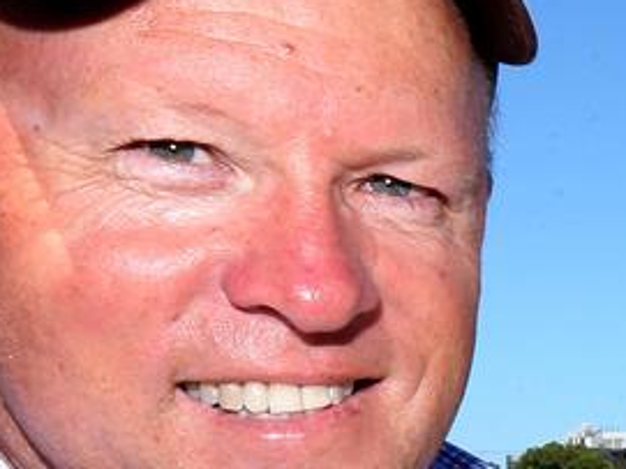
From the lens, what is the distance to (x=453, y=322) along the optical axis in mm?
1656

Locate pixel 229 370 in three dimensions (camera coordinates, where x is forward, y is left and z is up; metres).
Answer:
(1.50, 0.07, -0.12)

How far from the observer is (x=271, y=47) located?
4.97ft

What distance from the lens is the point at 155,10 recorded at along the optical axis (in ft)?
4.99

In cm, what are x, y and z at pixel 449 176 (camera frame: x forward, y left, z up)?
(164, -13, 6)

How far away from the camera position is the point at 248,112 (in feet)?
4.92

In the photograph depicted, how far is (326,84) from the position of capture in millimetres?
1528

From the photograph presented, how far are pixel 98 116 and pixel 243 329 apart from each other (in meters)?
0.23

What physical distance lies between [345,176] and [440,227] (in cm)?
15

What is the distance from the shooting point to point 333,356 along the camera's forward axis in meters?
1.53

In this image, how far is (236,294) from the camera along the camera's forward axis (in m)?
1.48

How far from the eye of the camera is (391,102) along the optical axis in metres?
1.57

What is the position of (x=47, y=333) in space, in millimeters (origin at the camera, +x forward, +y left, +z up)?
(1494, 234, -87)

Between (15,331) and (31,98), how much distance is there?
0.70 feet

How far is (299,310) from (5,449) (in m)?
0.37

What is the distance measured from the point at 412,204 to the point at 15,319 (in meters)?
0.39

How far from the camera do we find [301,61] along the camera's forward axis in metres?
1.52
